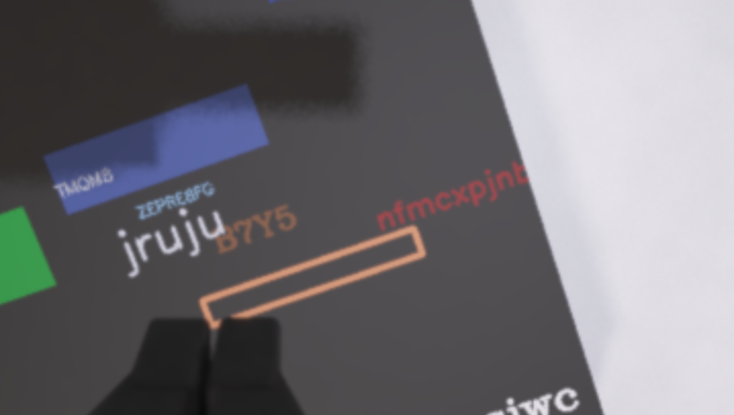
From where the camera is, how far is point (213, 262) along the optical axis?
8.31 inches

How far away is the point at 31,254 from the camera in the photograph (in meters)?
0.207

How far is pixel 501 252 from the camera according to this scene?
8.50 inches

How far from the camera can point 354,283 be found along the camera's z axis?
0.215 meters

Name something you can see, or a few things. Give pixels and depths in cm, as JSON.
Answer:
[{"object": "book", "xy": [123, 56], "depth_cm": 19.6}]

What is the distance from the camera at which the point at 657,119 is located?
0.240m

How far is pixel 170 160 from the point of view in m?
0.204

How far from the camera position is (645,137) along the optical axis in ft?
0.792
